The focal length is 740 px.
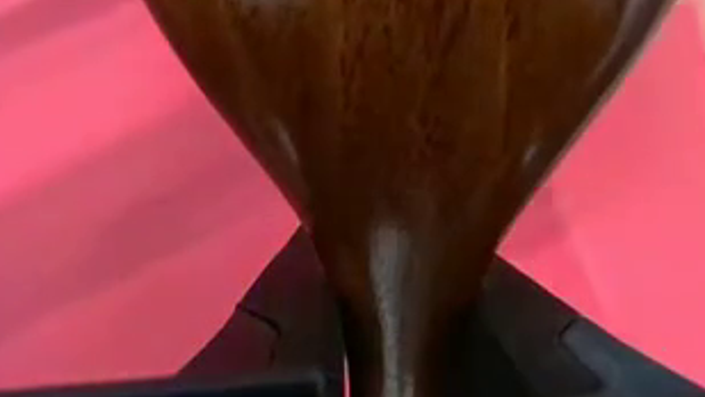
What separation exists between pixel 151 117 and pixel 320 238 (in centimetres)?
10.1

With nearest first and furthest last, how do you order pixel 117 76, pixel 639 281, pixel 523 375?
pixel 523 375 → pixel 117 76 → pixel 639 281

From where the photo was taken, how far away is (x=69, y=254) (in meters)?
0.168

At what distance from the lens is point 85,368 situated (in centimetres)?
17.2

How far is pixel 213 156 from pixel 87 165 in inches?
1.11

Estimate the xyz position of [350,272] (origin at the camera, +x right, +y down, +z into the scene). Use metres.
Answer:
(0.000, 0.008, 0.078)

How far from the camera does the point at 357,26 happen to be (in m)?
0.067

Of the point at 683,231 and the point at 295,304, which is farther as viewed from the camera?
the point at 683,231

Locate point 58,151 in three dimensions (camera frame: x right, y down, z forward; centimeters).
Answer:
(-6.6, -1.1, 16.4)

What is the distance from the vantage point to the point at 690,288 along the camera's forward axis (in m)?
0.206

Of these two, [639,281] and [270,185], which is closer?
[270,185]

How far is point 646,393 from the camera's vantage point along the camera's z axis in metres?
0.062

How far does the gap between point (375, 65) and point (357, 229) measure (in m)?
0.017

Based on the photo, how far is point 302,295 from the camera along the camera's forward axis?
3.17 inches

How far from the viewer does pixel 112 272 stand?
0.559ft

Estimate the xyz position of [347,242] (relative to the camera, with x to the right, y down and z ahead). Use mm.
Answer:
(-1, 4, 77)

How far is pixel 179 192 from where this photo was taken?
0.171 meters

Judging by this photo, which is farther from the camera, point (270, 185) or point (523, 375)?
point (270, 185)

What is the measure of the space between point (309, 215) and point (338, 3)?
22mm

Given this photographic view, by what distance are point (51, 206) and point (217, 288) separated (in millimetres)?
42

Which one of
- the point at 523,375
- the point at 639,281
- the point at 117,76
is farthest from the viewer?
the point at 639,281

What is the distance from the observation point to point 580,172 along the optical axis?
0.193 meters

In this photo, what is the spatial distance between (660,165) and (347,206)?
0.488 feet
